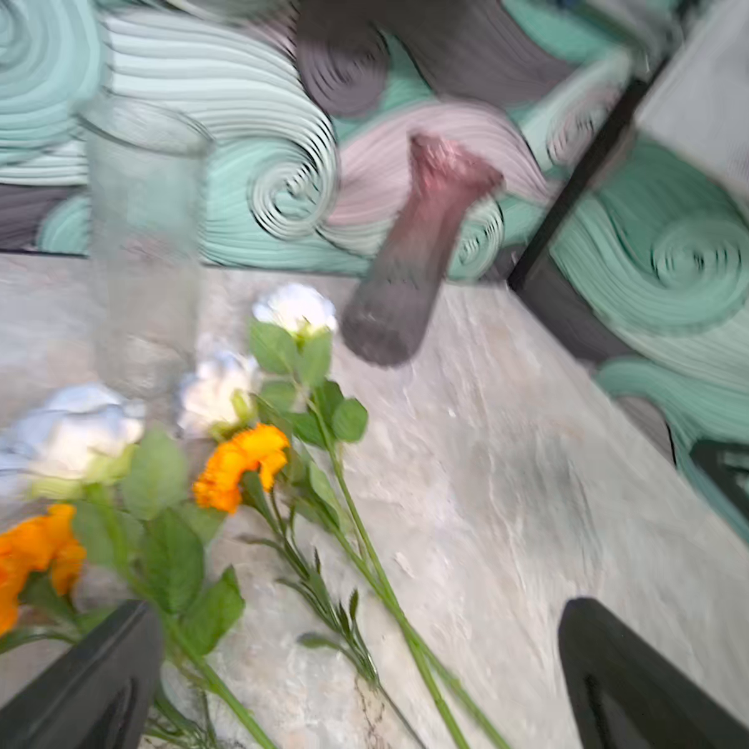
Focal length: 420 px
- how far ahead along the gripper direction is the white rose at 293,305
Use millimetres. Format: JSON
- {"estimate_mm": 355}
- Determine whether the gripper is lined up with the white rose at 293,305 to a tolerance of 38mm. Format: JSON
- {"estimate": false}
